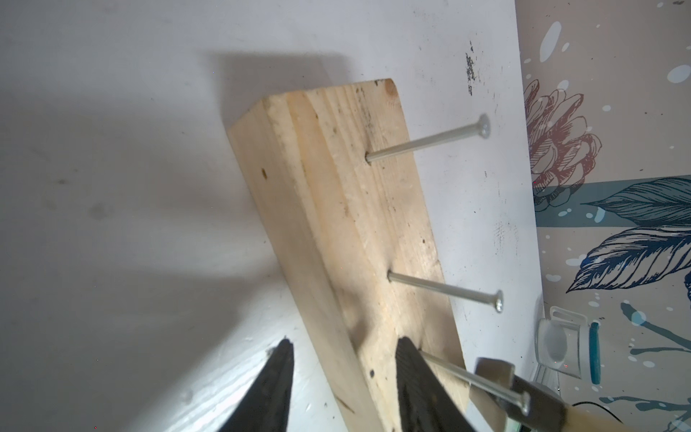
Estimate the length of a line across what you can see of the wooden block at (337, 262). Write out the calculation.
Actual size ≈ 8.5 cm
Edge pixels: (285, 276), (432, 237)
Size in pixels = √((432 − 285)² + (276 − 237)²) = 152 px
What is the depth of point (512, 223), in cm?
40.1
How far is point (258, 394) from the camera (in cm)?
6.7
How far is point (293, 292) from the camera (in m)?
0.122
